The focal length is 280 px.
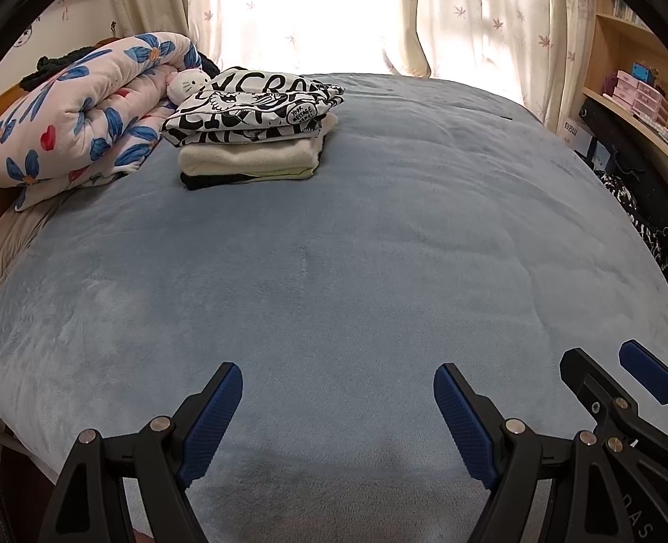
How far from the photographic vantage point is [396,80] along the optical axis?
915 millimetres

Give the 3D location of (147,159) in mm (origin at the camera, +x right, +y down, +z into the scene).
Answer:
(-470, -294, 567)

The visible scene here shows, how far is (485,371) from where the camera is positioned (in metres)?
0.229

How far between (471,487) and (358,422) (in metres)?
0.116

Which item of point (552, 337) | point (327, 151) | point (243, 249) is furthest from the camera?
point (327, 151)

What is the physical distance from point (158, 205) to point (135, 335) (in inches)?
10.62

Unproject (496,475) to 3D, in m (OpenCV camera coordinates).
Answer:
(0.042, 0.051, 0.049)

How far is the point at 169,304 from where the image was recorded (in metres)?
0.288

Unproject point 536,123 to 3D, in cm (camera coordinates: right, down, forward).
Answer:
(74.7, -57.0, 74.9)

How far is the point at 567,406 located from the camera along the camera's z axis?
0.615 ft

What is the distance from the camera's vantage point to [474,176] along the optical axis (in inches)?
17.77

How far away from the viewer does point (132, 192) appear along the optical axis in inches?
18.58

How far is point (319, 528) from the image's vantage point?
14.7 centimetres

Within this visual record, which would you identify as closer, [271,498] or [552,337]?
[271,498]

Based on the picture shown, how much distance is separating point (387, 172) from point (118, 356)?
0.462 m

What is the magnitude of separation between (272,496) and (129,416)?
157 millimetres

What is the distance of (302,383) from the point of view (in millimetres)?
229

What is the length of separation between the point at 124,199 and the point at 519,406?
0.716 meters

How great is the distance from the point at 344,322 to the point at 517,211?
0.349 meters

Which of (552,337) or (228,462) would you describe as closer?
(228,462)

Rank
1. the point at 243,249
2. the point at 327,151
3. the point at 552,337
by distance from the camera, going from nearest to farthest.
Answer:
the point at 552,337
the point at 243,249
the point at 327,151

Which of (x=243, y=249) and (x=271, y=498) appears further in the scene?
(x=243, y=249)

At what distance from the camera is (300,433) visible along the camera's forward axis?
7.87 inches
